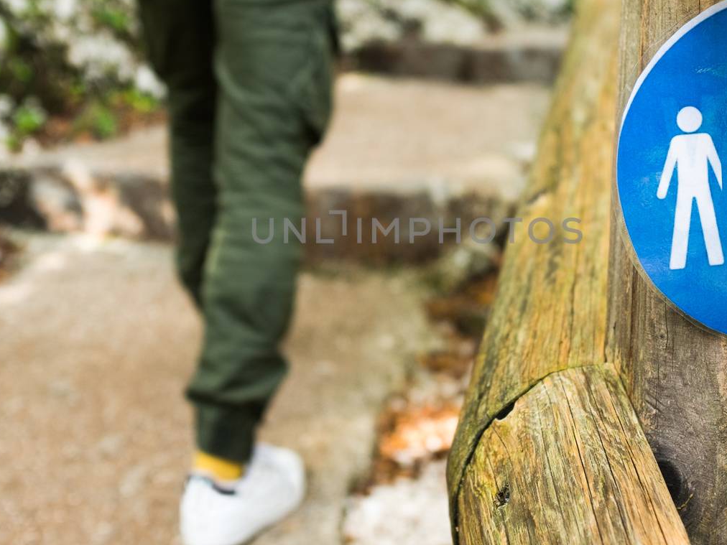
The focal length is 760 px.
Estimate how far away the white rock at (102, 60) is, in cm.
386.5
